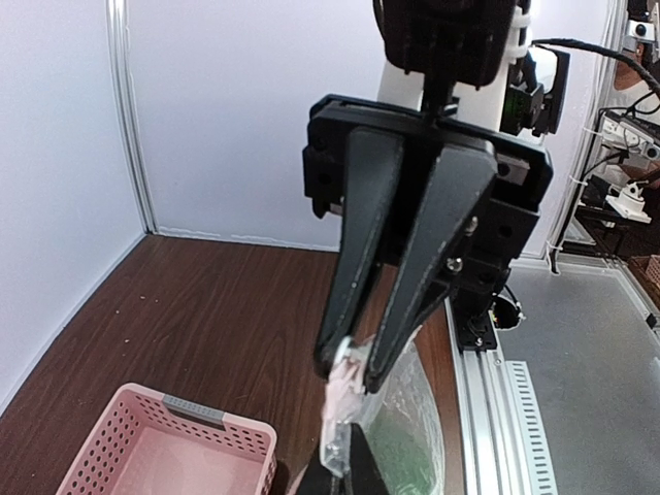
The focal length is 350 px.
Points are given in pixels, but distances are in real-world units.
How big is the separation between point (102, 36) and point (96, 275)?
0.531 m

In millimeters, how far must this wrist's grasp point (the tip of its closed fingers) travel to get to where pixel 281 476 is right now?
343

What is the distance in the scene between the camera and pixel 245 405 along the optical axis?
1.434ft

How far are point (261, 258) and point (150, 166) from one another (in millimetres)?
378

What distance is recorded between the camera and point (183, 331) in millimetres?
540

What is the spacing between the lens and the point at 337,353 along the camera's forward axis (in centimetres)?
8.7

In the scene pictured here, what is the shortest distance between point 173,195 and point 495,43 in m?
0.846

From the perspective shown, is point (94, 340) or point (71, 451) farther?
point (94, 340)

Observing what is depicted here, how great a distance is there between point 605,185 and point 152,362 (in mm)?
1562

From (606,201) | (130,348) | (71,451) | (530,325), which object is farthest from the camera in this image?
(606,201)

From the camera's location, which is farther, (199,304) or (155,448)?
(199,304)

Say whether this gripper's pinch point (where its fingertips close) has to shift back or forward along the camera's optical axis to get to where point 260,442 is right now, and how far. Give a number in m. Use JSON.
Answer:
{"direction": "forward", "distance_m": 0.249}

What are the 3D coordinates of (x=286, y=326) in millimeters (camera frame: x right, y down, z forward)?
(-87, 113, 566)

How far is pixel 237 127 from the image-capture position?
676mm

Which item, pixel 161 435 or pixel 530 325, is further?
pixel 530 325

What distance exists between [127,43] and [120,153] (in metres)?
0.259

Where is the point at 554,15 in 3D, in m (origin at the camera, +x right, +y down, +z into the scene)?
(0.408, -0.459, 0.459)

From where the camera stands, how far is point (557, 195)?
661 millimetres

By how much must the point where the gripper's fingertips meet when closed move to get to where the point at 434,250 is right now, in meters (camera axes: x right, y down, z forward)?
(0.026, -0.055, 0.001)

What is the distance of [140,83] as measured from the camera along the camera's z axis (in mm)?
633

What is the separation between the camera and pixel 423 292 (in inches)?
3.63

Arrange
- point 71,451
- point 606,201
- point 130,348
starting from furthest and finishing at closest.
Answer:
1. point 606,201
2. point 130,348
3. point 71,451

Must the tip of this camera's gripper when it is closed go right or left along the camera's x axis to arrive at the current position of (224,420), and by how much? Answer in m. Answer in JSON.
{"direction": "left", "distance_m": 0.124}

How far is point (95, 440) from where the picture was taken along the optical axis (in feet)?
0.954

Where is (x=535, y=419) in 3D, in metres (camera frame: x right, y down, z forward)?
(0.286, 0.233, 0.412)

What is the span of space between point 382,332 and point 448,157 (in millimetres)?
60

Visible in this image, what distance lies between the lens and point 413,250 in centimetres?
9.5
